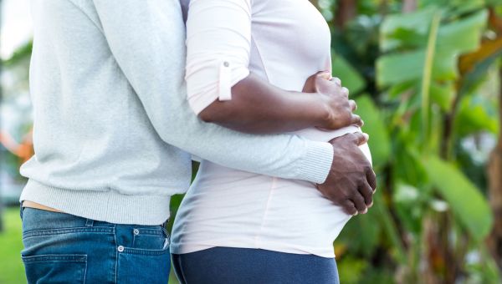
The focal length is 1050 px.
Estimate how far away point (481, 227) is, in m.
3.711
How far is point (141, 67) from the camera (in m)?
1.412
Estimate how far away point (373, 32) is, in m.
5.094
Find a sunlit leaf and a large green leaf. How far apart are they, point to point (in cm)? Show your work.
Sunlit leaf: at (461, 197), depth ≈ 372.2 cm
Large green leaf: at (417, 57), depth ≈ 342.1 cm
Difference across the image ≈ 51.4 cm
Depth difference = 372.2 - 342.1 = 30.1 cm
Distance = sqrt(difference across the image^2 + depth difference^2) = sqrt(51.4^2 + 30.1^2) = 59.6 cm
